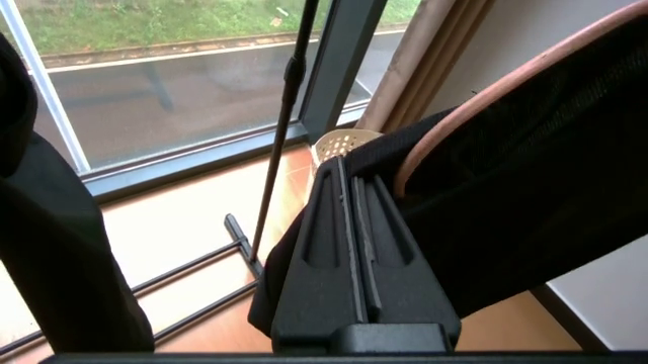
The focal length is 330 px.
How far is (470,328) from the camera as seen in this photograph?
47.44 inches

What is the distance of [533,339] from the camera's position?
1235mm

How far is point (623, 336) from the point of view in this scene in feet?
3.751

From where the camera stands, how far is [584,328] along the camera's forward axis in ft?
4.063

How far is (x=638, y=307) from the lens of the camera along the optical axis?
1.093 meters

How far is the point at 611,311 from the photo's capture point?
1.157 metres

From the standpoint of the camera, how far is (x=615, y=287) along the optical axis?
1.131 m

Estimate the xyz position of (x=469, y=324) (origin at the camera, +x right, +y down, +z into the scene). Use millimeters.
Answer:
(561, 532, 1217)

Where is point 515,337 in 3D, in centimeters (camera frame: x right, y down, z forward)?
(74.2, 58.7, 122.4)

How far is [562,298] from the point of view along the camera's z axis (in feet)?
4.234

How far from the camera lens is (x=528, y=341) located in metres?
1.224
